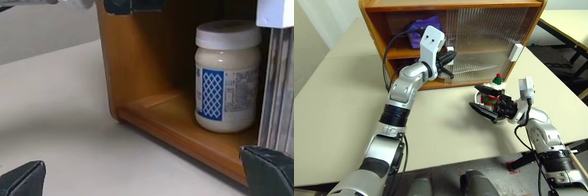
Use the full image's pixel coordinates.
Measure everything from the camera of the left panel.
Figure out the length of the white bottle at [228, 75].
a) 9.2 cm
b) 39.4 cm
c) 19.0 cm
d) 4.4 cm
a
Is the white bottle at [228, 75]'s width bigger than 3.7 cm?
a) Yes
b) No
a
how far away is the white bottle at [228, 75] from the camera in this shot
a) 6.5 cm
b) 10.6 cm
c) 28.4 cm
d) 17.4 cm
c
